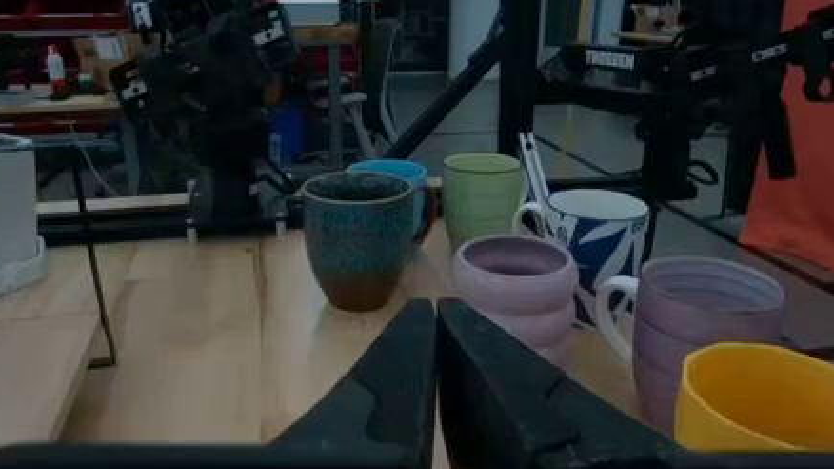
[request] If the cup and the handle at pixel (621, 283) were packed into a tray keeping their left-to-right order from the photo, which end would the handle go in, left or right?
[reply] Left.
[request] From the camera's view, which way would the handle have to be slid to move it away from the gripper, left or right?
[reply] Right.
[request] Which side edge of the frame is the cup farthest from: right or left?
[reply] Left.
[request] Tearing strips off a print of this image starting at its bottom, which of the handle or the cup is torn away first?
[reply] The cup.
